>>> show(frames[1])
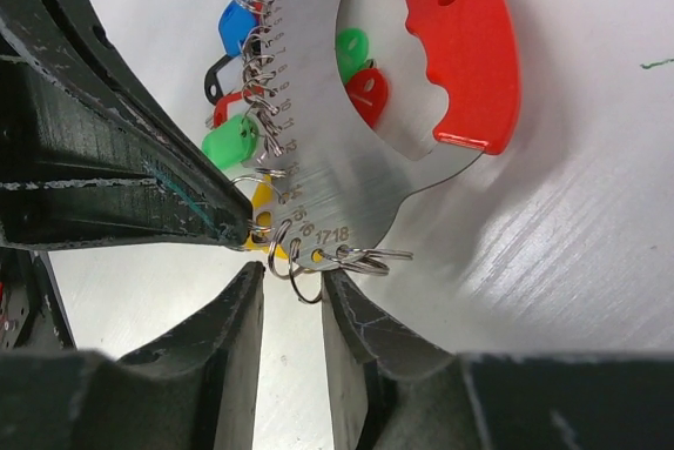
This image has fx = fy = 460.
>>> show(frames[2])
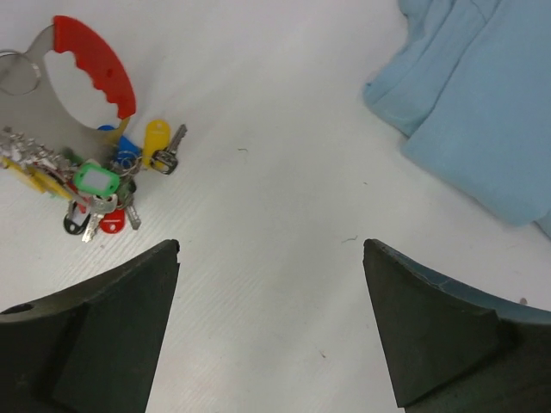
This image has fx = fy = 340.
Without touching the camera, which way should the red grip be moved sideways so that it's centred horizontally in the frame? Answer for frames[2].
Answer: Right
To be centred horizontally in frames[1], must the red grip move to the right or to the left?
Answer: Left
